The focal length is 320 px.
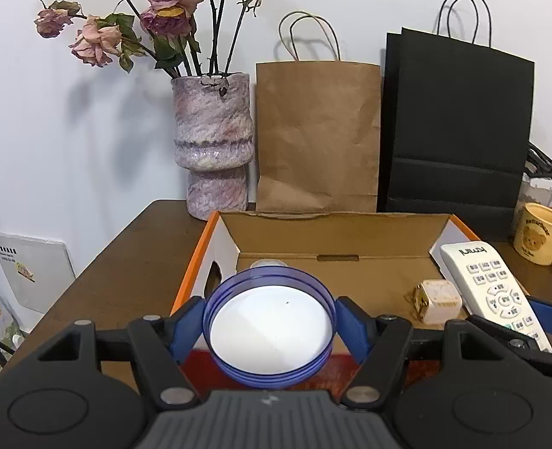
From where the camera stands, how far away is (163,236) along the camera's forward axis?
1.563ft

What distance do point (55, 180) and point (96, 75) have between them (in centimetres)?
29.3

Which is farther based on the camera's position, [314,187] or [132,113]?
[132,113]

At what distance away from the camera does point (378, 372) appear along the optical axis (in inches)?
2.71

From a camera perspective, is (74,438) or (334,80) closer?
(74,438)

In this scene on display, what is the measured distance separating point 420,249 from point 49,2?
901 mm

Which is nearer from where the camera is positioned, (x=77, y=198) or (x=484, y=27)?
(x=484, y=27)

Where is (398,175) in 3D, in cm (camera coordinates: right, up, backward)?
(18.4, 7.4, -44.9)

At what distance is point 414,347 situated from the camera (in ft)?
0.300

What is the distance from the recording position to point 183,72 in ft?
1.466

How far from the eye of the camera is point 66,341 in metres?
0.076

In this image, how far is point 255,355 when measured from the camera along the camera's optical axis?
0.132 m

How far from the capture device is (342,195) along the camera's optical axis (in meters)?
0.504

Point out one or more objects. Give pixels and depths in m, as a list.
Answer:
- red-and-orange cardboard box (205,264): 0.305 m
- small beige block (438,301): 0.291 m
- round blue-rimmed lid (269,326): 0.143 m
- black paper bag (455,128): 0.408 m
- wooden table (124,277): 0.375 m
- remote (493,290): 0.150 m

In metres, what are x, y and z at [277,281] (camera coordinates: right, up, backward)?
(0.001, -0.029, -0.161)

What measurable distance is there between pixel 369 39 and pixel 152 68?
1.312 feet

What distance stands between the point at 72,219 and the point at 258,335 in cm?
76.3

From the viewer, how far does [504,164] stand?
41.1cm
